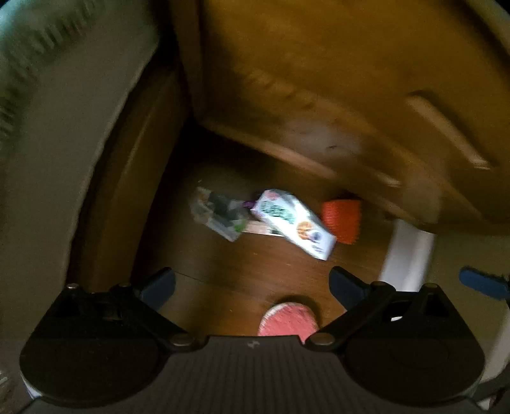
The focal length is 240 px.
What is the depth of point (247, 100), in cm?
25.3
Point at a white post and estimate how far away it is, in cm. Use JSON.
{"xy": [407, 254], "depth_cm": 46.7}
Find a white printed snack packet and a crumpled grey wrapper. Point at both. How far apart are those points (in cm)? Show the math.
White printed snack packet: pixel (293, 228), depth ≈ 43.5 cm
Crumpled grey wrapper: pixel (220, 217), depth ≈ 43.9 cm
Offset in the image plane ≈ 13.7 cm
Depth offset = 43.9 - 43.5 = 0.4 cm
Distance = √(offset in the image plane² + depth offset²) = √(13.7² + 0.4²) = 13.7 cm
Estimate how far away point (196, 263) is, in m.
0.470
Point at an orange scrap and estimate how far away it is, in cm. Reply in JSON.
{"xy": [343, 221], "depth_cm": 48.1}
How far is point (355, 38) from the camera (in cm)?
11.0
